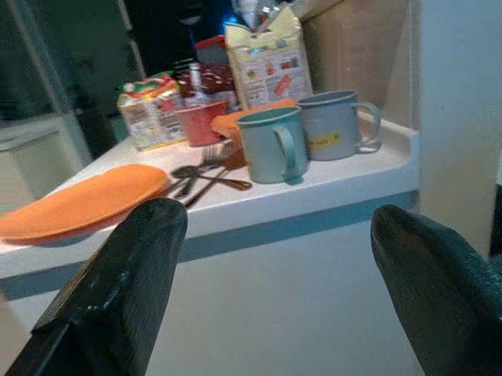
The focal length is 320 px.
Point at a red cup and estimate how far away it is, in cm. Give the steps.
Position in the image: (196, 119)
Opposite edges: (201, 105), (209, 143)
Apparent span = √((209 − 201)² + (143 − 105)²) = 39 px
Physical span ≈ 8.1 cm
Distance = focal length × physical span ÷ apparent span = 320 × 8.1 ÷ 39 = 66.5 cm
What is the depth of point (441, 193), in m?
0.39
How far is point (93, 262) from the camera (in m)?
0.07
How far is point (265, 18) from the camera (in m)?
0.70
